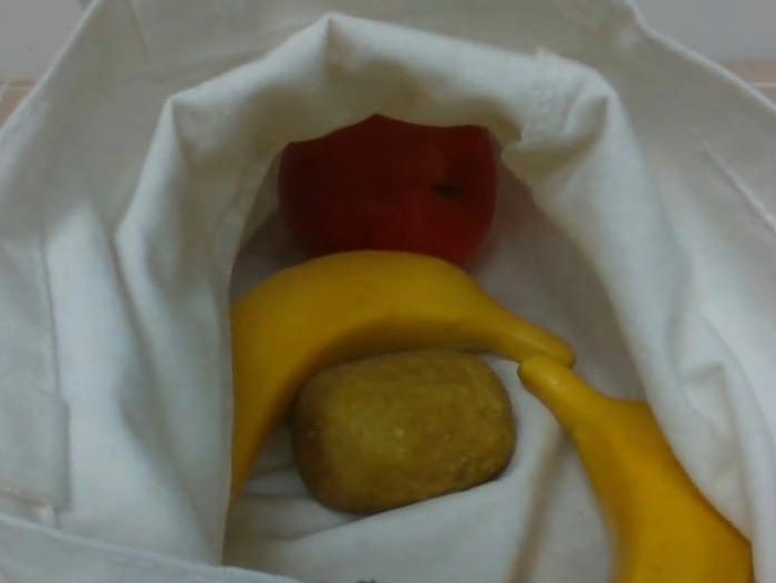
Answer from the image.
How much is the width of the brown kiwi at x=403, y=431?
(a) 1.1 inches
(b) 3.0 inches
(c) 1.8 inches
c
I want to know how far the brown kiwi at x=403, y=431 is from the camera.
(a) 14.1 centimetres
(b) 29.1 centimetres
b
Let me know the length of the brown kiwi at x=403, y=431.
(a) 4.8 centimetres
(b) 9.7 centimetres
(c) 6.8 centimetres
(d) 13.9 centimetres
c
